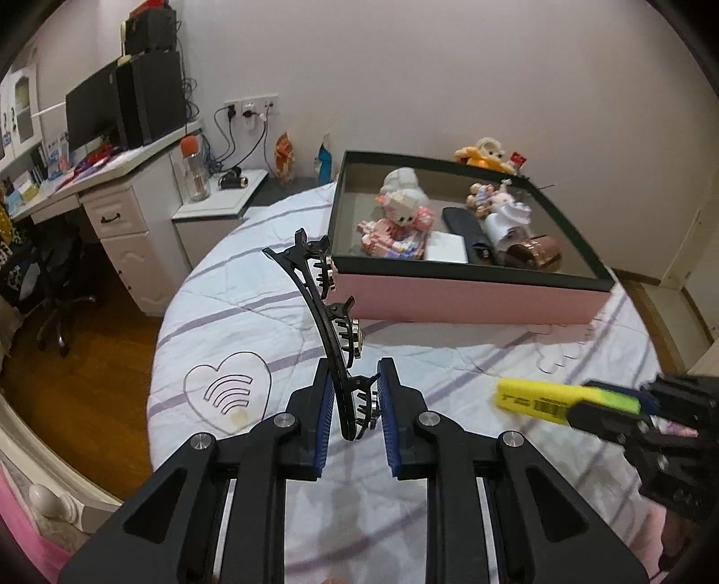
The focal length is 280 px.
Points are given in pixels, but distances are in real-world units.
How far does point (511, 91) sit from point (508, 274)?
1.218m

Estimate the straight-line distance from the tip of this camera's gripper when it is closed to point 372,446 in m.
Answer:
0.058

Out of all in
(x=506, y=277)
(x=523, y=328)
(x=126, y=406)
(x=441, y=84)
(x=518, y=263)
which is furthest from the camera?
(x=441, y=84)

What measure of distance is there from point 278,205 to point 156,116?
0.887 m

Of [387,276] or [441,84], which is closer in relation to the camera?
[387,276]

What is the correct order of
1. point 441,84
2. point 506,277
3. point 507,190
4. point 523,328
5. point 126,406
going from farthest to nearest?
point 441,84, point 126,406, point 507,190, point 523,328, point 506,277

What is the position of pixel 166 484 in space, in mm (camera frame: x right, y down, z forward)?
(-50, 50, 48)

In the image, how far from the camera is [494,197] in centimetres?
30.3

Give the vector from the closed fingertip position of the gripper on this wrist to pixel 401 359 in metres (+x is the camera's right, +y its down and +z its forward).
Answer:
(0.034, 0.010, 0.061)

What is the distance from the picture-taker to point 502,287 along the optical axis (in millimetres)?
187

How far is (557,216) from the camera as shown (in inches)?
10.85

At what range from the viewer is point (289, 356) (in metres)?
0.187

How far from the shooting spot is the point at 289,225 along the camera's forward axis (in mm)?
300

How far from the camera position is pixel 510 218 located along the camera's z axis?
256 mm

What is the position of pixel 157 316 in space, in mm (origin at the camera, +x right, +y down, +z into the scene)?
(-922, 96, 1064)

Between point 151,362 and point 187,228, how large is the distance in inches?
22.80

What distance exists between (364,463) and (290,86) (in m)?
1.221

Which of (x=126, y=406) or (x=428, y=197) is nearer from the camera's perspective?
(x=428, y=197)

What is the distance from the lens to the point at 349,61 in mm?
797

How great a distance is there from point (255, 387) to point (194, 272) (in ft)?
0.493

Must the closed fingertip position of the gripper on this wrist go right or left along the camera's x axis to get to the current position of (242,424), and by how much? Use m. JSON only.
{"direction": "left", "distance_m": 0.069}

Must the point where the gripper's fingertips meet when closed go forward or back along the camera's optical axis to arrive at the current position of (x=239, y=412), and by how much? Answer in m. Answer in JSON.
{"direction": "forward", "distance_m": 0.024}

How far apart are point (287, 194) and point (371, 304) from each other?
958 millimetres

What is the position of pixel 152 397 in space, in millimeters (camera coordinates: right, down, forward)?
(-150, 76, 156)

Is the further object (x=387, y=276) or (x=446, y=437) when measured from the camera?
(x=387, y=276)

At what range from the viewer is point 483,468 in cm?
6.3

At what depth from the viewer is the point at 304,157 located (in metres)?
1.096
